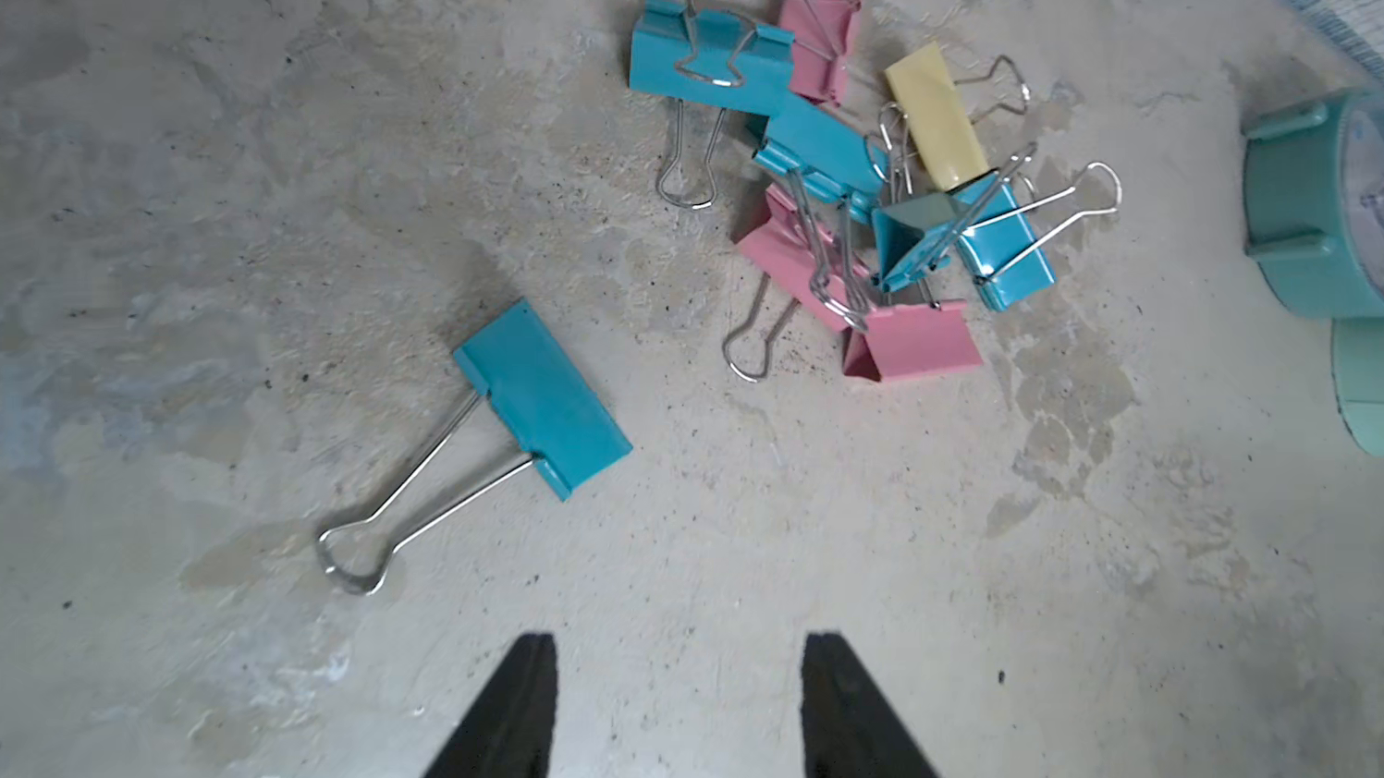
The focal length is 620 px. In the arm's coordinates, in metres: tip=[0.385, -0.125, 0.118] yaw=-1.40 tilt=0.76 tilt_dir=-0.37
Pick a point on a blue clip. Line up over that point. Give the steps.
Blue clip: at (815, 146)
Spot straight below the gripper: (540, 551)
Gap right in the image ≈ 0.084 m
Gap up in the image ≈ 0.122 m
Image right, in the arm's axes = (cos(yaw), sin(yaw)) = (cos(-1.40), sin(-1.40)) = (0.170, -0.985)
Image up, in the arm's axes = (-sin(yaw), cos(yaw)) = (0.985, 0.170)
Move = gap right × image right + gap up × image up = 0.084 × (0.170, -0.985) + 0.122 × (0.985, 0.170) = (0.134, -0.062) m
New position = tip + move = (0.385, -0.125) + (0.134, -0.062) = (0.519, -0.187) m
Length of the move = √(0.134² + (-0.062)²) = 0.148 m
Lined up already (within 0.02 m)? 0.148 ≥ 0.02, so no
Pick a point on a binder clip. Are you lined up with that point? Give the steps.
Binder clip: at (513, 361)
Spot straight below the gripper: (540, 551)
Gap right in the image ≈ -0.013 m
Gap up in the image ≈ 0.051 m
Image right, in the arm's axes = (cos(yaw), sin(yaw)) = (cos(-1.40), sin(-1.40)) = (0.170, -0.985)
Image up, in the arm's axes = (-sin(yaw), cos(yaw)) = (0.985, 0.170)
Move = gap right × image right + gap up × image up = -0.013 × (0.170, -0.985) + 0.051 × (0.985, 0.170) = (0.048, 0.021) m
New position = tip + move = (0.385, -0.125) + (0.048, 0.021) = (0.433, -0.104) m
Length of the move = √(0.048² + 0.021²) = 0.052 m
Lined up (within 0.02 m)? 0.052 ≥ 0.02, so no
